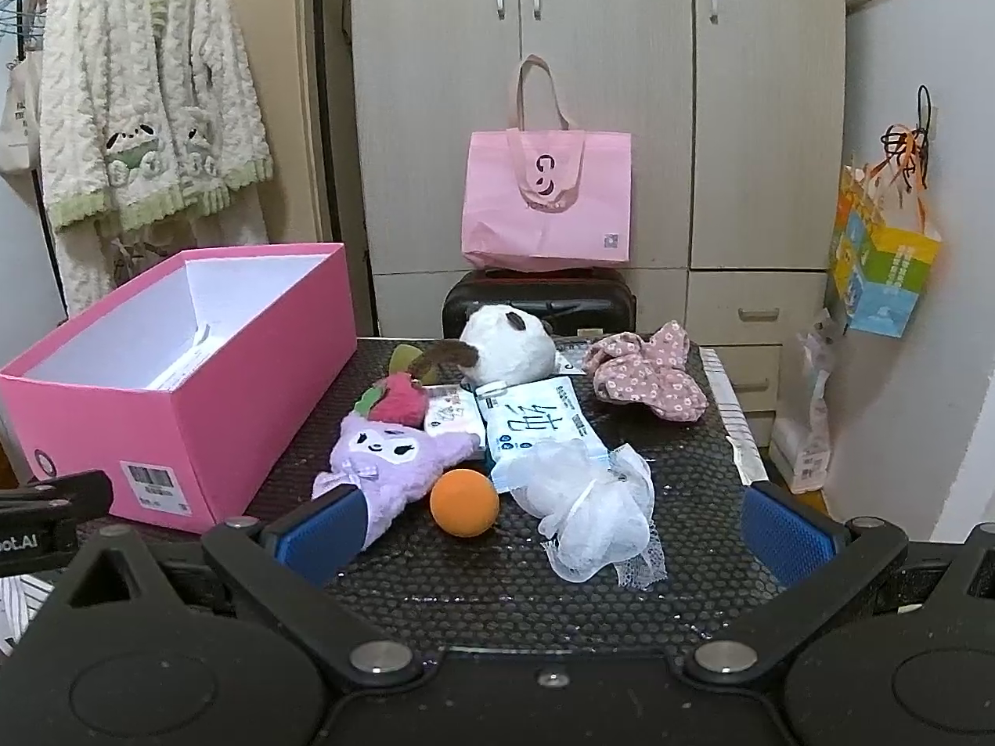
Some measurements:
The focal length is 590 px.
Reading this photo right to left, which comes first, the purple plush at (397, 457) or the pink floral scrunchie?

the pink floral scrunchie

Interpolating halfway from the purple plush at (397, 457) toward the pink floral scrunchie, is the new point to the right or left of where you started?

right

